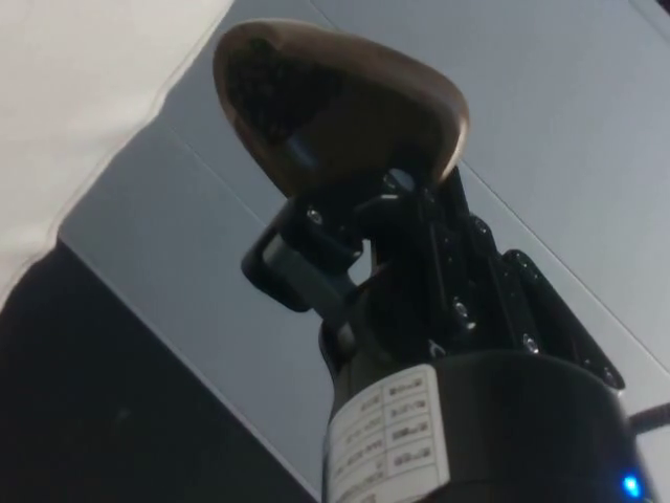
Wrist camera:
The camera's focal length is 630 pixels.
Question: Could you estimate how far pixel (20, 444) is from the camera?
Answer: 1197 mm.

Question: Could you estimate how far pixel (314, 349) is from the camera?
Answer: 1344 mm.

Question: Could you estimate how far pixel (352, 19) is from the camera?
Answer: 1153 mm.

